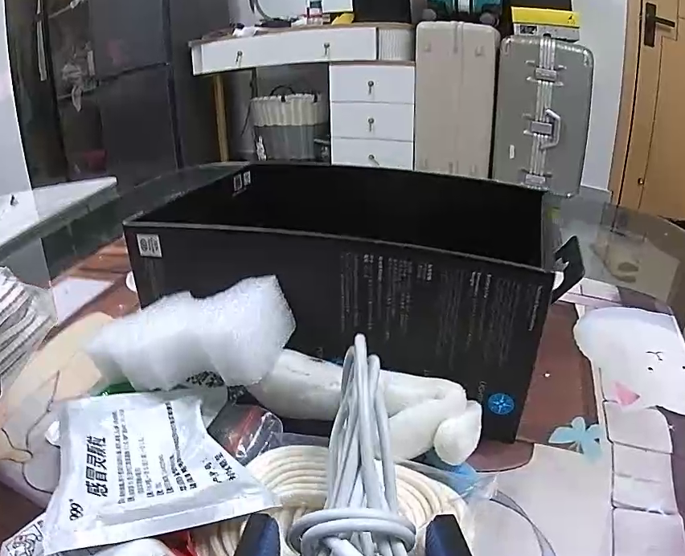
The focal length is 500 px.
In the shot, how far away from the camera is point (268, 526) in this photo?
0.317ft

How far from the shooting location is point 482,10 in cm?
164.3

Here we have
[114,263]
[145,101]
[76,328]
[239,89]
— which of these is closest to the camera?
[76,328]

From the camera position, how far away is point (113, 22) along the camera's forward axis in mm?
2016

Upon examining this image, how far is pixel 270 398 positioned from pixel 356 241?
0.063m

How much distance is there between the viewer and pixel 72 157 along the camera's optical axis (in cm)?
254.2

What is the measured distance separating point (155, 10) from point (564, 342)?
2.345 meters

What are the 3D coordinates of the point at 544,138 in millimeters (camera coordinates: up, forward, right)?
(552, 1680, 724)

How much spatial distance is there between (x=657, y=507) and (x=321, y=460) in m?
0.129

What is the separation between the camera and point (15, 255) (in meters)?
0.435

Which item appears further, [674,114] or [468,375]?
[674,114]

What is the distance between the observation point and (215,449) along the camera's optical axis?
0.466 feet

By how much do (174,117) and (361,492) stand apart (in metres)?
2.337

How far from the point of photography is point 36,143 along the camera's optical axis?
2.584 m

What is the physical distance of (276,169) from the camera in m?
0.298

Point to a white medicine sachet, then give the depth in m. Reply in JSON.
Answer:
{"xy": [142, 471], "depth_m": 0.131}

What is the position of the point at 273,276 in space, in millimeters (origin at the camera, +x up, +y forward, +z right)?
(1, 186, -26)

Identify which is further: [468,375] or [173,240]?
[173,240]
